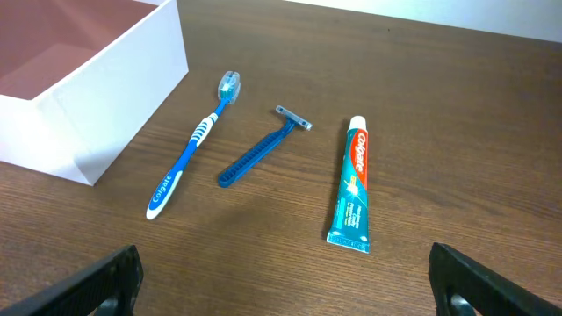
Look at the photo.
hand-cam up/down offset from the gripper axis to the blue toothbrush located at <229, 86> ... up by 0.4 inches
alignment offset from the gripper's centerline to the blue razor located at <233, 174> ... left by 1.7 inches, down by 2.1 inches
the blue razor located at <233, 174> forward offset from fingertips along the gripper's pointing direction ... 6.4 inches
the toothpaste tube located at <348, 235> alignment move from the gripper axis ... right by 2.2 inches, down by 3.2 inches
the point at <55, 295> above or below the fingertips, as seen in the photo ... below
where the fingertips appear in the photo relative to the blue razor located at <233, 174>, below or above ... below
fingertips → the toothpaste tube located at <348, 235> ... 5.9 inches
